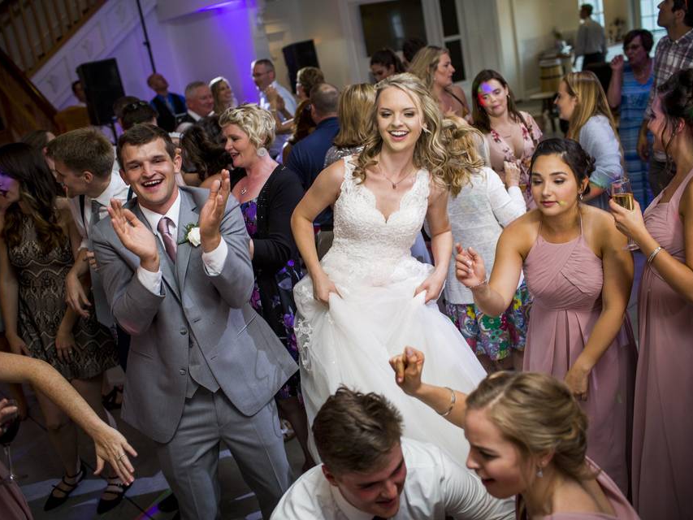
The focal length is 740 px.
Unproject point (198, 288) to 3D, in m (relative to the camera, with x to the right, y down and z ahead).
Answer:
(-0.48, 0.09, 2.39)

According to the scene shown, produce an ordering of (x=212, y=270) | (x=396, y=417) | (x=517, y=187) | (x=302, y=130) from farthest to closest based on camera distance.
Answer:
(x=302, y=130) > (x=517, y=187) > (x=212, y=270) > (x=396, y=417)

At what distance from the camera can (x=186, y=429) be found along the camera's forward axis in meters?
2.47

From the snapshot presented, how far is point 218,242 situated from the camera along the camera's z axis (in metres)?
2.27

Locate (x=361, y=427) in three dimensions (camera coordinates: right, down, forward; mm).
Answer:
(37, 398, 1752)

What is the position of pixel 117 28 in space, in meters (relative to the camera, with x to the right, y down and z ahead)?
(-3.32, -3.36, 10.78)

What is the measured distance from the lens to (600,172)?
3.90 metres

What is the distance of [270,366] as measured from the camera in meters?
2.56

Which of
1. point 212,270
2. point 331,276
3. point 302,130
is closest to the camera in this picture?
point 212,270

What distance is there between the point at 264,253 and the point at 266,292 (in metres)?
0.30

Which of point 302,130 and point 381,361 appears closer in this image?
point 381,361

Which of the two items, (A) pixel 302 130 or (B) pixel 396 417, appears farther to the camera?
(A) pixel 302 130

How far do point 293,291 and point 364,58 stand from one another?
8684mm

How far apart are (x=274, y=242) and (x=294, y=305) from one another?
358 millimetres

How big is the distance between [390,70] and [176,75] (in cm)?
616

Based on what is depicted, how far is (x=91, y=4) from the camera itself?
10769mm

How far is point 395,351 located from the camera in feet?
8.63

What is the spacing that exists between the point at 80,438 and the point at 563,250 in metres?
3.05

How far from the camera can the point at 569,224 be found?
2.40m

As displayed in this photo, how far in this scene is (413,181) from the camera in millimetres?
2839

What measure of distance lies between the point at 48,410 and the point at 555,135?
27.8 feet

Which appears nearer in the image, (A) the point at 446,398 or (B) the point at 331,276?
(A) the point at 446,398

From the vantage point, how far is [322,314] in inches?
110
